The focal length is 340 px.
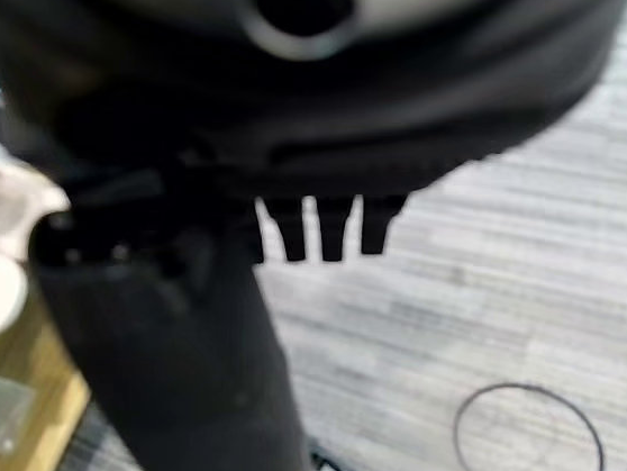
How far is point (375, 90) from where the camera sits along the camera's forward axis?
5.1 centimetres

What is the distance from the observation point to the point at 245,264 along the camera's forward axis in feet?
0.248

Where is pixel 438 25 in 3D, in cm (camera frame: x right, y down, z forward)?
(1.7, -2.8, 4.7)

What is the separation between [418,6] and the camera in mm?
47

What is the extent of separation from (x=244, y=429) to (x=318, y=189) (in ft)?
0.193

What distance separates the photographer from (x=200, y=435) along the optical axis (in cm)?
7.4

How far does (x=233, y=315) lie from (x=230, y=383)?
0.052 ft

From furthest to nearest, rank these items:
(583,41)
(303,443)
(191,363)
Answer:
(303,443) → (191,363) → (583,41)

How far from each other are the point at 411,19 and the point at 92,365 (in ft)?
0.256

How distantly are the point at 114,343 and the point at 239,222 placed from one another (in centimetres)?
3.3

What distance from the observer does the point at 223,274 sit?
0.226 ft

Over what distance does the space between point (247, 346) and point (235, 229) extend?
0.027 m

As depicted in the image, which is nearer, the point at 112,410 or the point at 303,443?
the point at 112,410

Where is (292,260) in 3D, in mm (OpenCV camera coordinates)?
(-8, 9, 129)

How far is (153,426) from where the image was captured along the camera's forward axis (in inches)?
2.80

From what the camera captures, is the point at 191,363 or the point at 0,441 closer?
the point at 191,363

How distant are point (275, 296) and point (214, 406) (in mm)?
499

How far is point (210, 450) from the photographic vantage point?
77 millimetres

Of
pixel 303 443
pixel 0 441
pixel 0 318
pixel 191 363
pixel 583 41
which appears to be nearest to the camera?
pixel 583 41

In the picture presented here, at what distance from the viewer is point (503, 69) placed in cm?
4.9

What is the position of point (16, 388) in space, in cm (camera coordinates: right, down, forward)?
(-41.5, 21.4, 47.5)

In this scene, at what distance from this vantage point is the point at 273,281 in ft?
1.896

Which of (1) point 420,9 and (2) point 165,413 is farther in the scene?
(2) point 165,413
